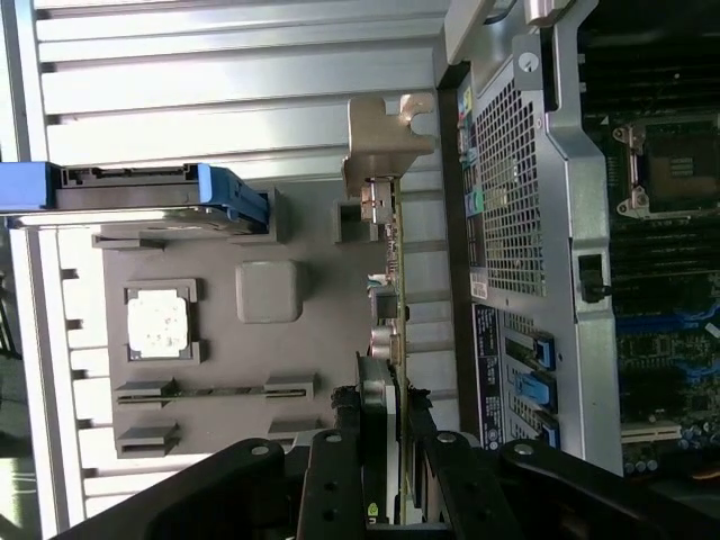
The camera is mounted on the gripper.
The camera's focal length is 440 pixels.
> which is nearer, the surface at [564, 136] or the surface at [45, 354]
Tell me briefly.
Going with the surface at [564, 136].
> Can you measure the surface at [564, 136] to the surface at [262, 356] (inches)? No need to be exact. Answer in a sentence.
I'd say 10 inches.
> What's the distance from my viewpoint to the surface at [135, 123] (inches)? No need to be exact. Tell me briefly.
Depth: 13 inches.
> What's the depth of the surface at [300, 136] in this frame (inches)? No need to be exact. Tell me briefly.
13 inches.
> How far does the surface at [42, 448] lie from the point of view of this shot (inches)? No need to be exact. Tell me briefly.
14 inches or so.
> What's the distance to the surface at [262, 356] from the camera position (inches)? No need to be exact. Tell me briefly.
13 inches, roughly.
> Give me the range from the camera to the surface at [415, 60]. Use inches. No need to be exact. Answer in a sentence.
I'd say 13 inches.
